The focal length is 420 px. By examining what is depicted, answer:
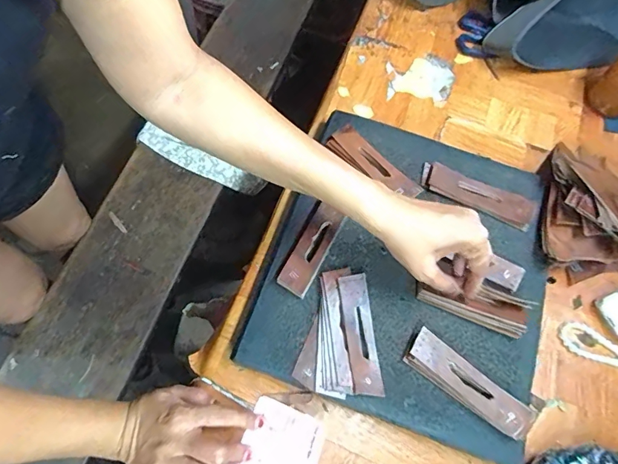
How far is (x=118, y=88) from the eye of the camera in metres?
0.34

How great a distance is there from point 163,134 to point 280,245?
51.6cm

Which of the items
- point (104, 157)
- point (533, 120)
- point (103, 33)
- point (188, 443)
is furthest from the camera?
point (104, 157)

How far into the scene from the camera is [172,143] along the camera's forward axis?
84.3 centimetres

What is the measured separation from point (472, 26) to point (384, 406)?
578 mm

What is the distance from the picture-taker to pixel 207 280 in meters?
1.22

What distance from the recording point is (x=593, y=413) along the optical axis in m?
0.48

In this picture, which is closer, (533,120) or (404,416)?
(404,416)

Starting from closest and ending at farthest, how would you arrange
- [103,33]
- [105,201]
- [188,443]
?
[103,33] → [188,443] → [105,201]

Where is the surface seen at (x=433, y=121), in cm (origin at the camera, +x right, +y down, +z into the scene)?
(17.2, -15.6, 61.1)

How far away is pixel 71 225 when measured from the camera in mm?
709

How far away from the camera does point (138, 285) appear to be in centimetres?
72.8

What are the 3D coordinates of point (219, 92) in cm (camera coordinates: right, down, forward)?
(-8.1, -12.4, 36.8)

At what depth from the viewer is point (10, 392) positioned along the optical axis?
32.7 centimetres

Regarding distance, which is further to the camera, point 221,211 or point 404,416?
point 221,211

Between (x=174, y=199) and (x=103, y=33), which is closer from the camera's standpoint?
(x=103, y=33)

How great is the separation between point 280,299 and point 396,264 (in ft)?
0.45

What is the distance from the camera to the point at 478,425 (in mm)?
430

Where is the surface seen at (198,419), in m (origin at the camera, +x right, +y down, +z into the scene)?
(-0.105, 0.176, 0.394)

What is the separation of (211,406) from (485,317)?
0.29 metres

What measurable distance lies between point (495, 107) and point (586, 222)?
212 mm

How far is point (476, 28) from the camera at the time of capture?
2.214 ft
